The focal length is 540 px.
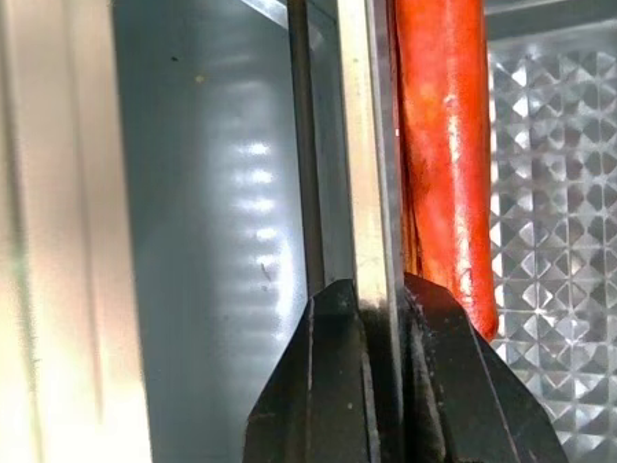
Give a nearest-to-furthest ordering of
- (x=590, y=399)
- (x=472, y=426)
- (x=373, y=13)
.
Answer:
1. (x=472, y=426)
2. (x=373, y=13)
3. (x=590, y=399)

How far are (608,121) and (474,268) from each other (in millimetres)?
246

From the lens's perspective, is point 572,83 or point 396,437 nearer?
point 396,437

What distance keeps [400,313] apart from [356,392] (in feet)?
0.058

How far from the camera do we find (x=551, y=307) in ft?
1.001

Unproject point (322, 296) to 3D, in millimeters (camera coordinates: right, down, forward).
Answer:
(2, 10, 86)

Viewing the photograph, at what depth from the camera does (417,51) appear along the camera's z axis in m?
0.100

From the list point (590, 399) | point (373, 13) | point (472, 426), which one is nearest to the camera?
point (472, 426)

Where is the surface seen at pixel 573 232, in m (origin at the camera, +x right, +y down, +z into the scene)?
(0.152, 0.001, 0.302)

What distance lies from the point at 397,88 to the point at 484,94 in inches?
0.66

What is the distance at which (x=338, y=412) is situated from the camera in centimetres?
6.1

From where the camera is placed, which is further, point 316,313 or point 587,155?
point 587,155

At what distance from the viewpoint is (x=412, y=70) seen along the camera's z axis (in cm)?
10.0

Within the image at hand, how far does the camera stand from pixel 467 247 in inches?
4.06

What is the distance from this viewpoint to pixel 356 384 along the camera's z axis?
0.064 m

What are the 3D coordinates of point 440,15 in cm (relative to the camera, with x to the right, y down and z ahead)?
(2.4, -3.9, 9.8)

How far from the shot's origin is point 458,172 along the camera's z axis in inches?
3.96

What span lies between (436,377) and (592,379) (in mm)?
281

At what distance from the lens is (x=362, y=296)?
78 mm

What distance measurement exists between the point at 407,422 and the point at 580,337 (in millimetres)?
268

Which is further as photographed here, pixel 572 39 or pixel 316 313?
pixel 572 39

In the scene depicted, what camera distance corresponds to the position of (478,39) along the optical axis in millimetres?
101

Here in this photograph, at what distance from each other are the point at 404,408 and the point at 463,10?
71mm
